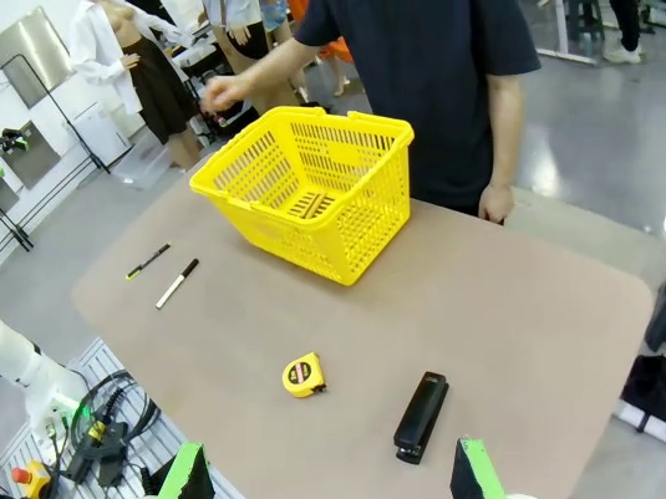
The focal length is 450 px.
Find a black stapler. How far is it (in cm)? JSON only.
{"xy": [417, 423], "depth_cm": 54.4}
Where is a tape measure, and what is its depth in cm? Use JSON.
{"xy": [304, 378], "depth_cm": 65.8}
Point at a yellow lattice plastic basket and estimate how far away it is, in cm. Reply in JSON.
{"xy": [309, 183], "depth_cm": 94.7}
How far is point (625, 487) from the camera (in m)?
1.126
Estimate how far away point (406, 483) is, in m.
0.539
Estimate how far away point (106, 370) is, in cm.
107.4
